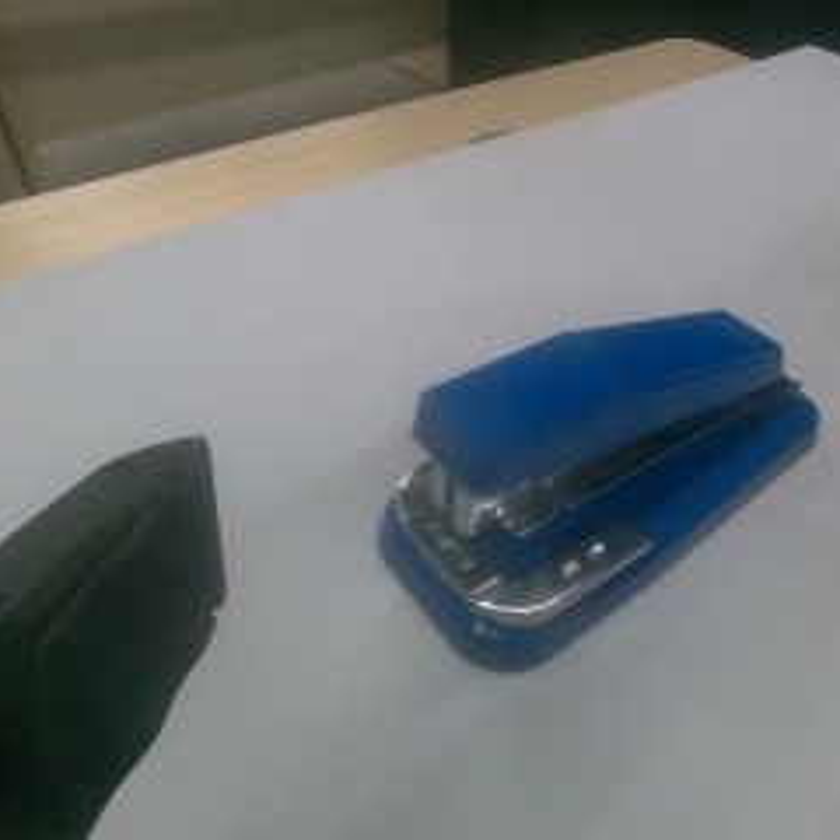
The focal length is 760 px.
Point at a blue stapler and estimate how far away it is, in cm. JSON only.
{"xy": [610, 435], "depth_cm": 17.2}
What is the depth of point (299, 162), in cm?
39.4
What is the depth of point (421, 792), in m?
0.155
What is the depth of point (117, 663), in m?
0.069
